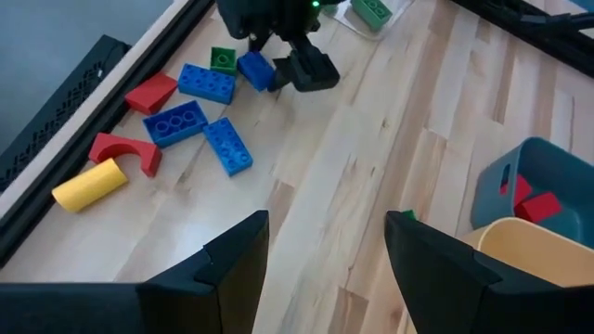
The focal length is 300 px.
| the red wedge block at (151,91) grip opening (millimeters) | 35 |
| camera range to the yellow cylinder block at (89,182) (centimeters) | 29.7 |
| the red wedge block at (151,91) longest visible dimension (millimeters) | 62 |
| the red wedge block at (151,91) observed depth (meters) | 0.353 |
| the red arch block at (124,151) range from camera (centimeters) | 33.3 |
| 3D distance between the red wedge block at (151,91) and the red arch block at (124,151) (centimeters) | 7.8 |
